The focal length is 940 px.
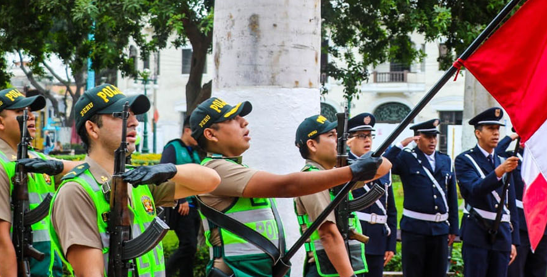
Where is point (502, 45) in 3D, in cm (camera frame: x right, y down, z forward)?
(119, -48, 484)

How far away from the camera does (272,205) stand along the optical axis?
482 centimetres

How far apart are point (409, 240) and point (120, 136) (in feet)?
16.5

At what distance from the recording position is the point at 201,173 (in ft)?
13.0

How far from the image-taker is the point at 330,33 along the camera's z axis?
14.2 metres

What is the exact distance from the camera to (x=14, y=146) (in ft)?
18.3

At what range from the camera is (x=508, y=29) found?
4.82 metres

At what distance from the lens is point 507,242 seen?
807cm

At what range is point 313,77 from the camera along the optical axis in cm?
653

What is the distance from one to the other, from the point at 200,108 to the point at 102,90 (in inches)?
31.1

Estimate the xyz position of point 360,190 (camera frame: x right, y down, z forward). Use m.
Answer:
(0.73, 0.44, 7.87)

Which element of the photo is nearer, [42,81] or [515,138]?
[515,138]

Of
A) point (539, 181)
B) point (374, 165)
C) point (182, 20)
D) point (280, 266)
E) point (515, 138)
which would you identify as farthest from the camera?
point (182, 20)

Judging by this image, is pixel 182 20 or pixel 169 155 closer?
pixel 169 155

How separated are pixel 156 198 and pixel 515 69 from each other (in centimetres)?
202

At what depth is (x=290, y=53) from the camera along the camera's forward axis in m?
6.36

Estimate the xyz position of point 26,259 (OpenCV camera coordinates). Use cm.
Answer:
(-135, 66, 524)

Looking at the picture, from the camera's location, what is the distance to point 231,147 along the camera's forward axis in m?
4.66

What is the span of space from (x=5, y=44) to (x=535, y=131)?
30.6ft

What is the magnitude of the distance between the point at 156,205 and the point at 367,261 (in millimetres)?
4308

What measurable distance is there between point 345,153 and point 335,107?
42.0 metres

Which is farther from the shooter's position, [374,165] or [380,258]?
[380,258]

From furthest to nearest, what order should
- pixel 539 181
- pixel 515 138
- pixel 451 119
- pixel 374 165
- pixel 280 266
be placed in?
pixel 451 119 → pixel 515 138 → pixel 539 181 → pixel 280 266 → pixel 374 165
